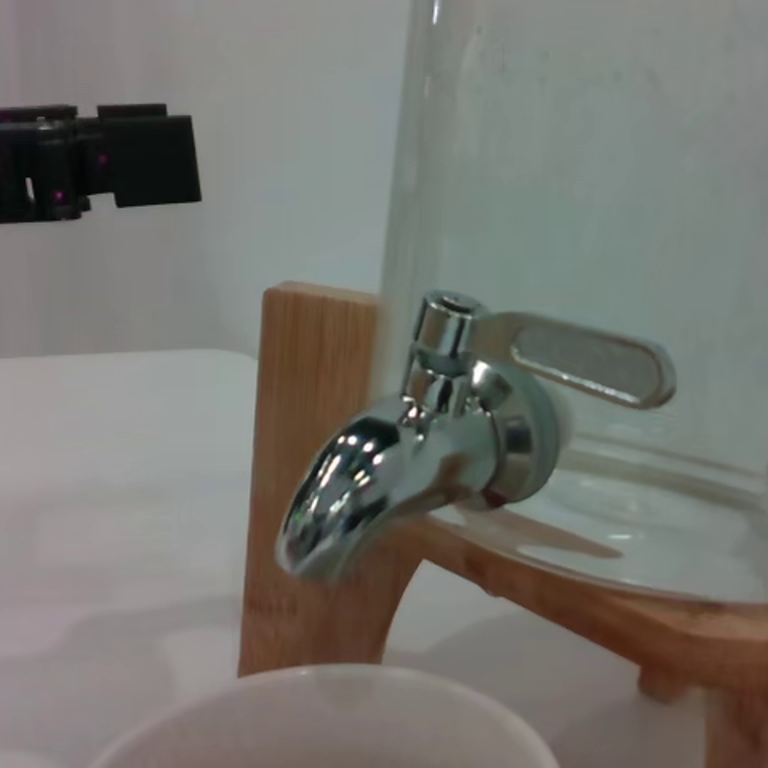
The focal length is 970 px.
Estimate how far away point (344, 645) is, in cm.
30.2
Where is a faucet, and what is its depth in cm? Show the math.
Pixel: (474, 431)
Edge pixels: (281, 533), (577, 326)
Size in pixels = √((577 − 281)² + (533 − 326)²) = 361 px
Real size ≈ 7.0 cm
Depth = focal length × real size ÷ size in pixels = 970 × 7.0 ÷ 361 = 18.8 cm
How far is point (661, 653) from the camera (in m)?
0.204
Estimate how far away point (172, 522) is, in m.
0.447
